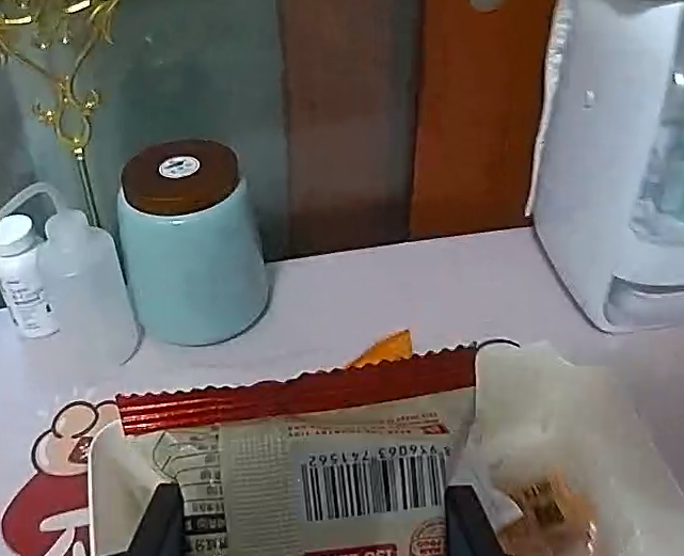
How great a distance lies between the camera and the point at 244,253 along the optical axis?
491 mm

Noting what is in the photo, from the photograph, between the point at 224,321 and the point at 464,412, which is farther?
the point at 224,321

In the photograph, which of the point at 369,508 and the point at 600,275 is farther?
the point at 600,275

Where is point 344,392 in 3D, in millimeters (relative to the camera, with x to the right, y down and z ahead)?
(0, 21, 119)

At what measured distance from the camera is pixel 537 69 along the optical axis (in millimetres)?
557

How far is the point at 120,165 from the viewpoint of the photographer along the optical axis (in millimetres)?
536

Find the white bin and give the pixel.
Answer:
(645,513)

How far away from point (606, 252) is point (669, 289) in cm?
7.7

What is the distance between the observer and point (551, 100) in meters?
0.528

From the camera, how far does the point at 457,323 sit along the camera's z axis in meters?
0.540

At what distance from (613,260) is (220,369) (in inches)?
12.25

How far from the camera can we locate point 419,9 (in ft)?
1.694

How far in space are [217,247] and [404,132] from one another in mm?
226

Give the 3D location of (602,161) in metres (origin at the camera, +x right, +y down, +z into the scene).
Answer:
(0.192, -0.088, 0.453)

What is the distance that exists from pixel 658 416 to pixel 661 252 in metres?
0.128

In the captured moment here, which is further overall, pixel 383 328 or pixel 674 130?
pixel 383 328

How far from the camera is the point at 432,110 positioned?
569 millimetres

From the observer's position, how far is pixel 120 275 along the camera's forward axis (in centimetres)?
47.2
